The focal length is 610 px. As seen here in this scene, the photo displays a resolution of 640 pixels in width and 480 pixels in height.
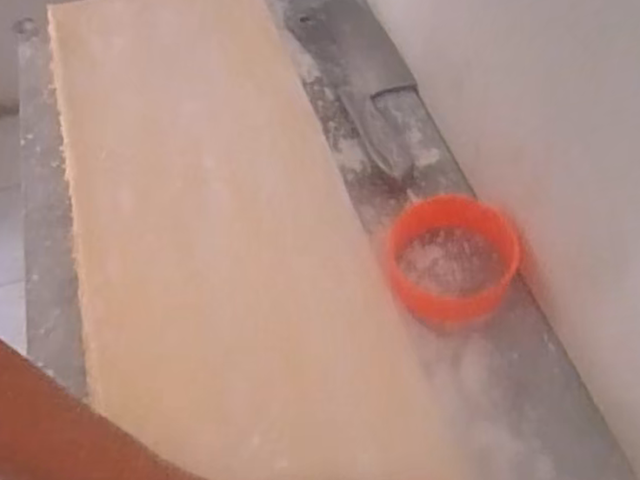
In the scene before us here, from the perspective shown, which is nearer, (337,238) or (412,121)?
(337,238)

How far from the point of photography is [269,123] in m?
0.592

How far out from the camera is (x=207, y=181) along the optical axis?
560mm

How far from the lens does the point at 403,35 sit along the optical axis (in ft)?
2.903

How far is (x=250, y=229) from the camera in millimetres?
526

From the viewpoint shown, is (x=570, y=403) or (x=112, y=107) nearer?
(x=570, y=403)

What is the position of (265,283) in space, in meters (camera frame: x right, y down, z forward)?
(-0.044, 0.036, 0.496)

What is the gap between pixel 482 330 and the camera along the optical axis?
470 mm

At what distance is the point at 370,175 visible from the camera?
0.567 m

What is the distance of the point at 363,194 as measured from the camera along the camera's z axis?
560 millimetres

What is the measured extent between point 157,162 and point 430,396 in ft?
1.058

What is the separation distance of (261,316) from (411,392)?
5.06 inches

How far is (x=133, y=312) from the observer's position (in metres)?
0.479

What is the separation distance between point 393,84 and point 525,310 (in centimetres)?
27.2

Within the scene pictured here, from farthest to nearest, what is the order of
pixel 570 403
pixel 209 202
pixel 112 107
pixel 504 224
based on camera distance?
pixel 112 107
pixel 209 202
pixel 504 224
pixel 570 403

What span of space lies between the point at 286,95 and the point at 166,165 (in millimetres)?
137

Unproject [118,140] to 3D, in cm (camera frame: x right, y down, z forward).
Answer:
(-19.1, -9.4, 58.1)

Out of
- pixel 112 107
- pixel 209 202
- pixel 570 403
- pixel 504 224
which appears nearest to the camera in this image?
pixel 570 403

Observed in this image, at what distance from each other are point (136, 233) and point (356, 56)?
0.303 metres

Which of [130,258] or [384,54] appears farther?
[384,54]

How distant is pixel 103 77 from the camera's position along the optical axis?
2.036 ft

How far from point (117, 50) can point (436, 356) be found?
45.1 centimetres

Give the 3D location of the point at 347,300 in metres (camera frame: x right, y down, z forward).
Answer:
(0.022, 0.048, 0.485)
